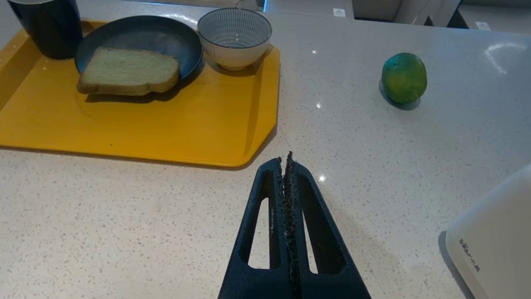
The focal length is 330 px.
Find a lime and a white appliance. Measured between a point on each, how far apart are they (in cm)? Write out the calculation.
Lime: pixel (403, 78), depth ≈ 48.1 cm
White appliance: pixel (527, 248), depth ≈ 27.4 cm
Gap in the image plane ≈ 21.0 cm
Depth gap = 48.1 − 27.4 = 20.7 cm
Total distance = √(gap in the image plane² + depth gap²) = √(21.0² + 20.7²) = 29.5 cm
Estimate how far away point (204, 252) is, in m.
0.368
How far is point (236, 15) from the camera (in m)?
0.547
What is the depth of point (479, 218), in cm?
31.4
